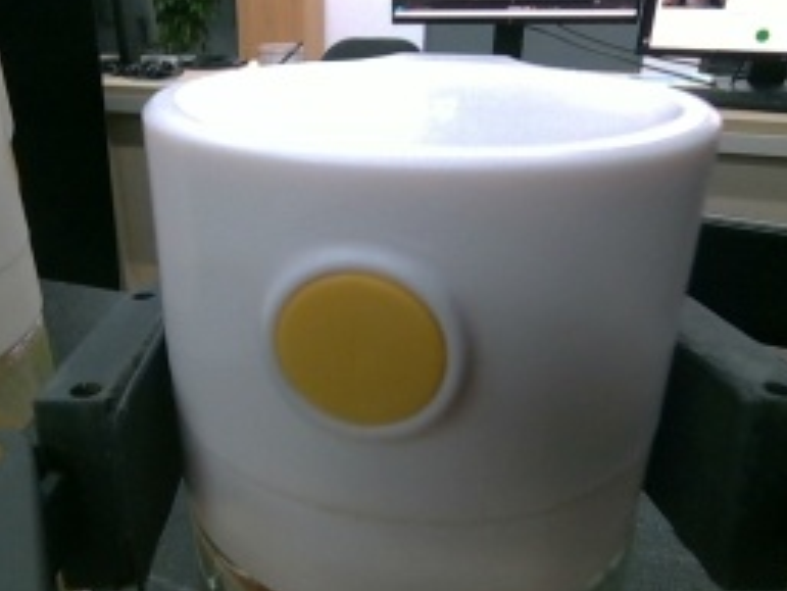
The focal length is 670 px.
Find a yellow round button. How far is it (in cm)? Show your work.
Position in the image: (359, 332)
Edge pixels: (277, 349), (445, 349)
Size in the image = 445 - 277 = 168 px
Real size ≈ 1.5 cm
Depth = focal length * real size / size in the image = 670 * 1.5 / 168 = 6.0 cm
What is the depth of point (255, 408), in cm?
6.5
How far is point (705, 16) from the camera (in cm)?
141.9
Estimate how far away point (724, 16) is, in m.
1.406
